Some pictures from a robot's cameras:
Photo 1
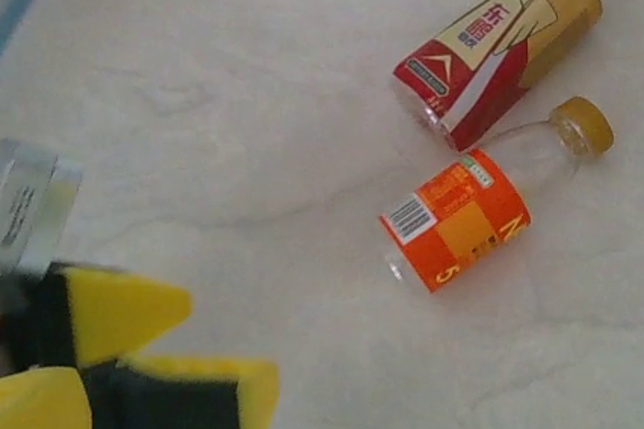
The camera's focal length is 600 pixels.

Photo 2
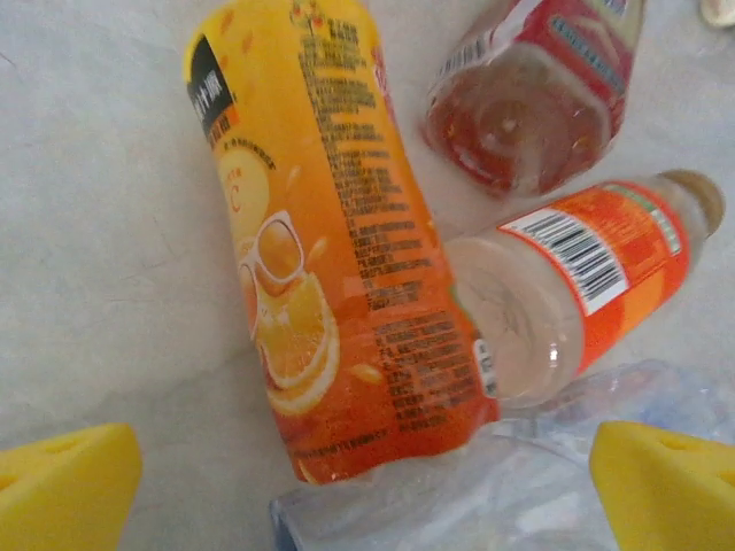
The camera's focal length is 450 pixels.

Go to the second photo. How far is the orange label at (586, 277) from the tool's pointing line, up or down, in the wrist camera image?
15 mm up.
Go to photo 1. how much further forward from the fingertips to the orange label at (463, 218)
229 mm.
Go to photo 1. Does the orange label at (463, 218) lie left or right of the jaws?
Right.
